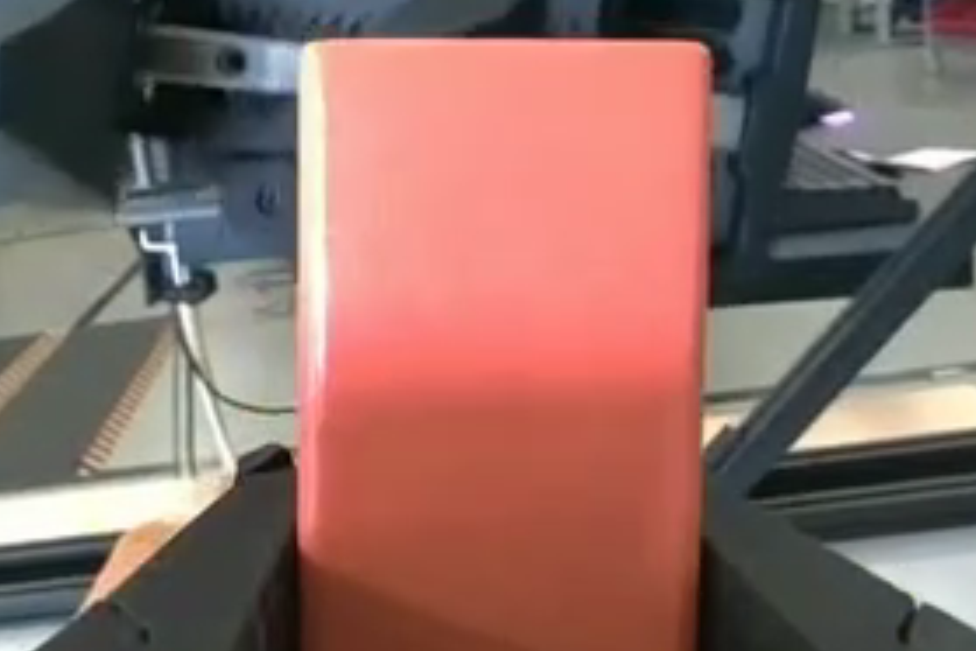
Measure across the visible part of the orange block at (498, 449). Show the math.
Real size ≈ 2.8 cm
Edge pixels: (302, 449), (697, 449)
Size in the image = 697 - 302 = 395 px
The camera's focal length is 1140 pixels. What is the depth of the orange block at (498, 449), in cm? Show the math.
Depth = focal length × real size / size in the image = 1140 × 2.8 / 395 = 8.1 cm
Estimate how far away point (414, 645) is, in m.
0.08
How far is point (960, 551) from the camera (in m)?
0.54
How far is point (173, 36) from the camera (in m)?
0.21
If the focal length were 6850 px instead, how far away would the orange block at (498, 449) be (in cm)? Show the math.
Depth = focal length × real size / size in the image = 6850 × 2.8 / 395 = 48.6 cm
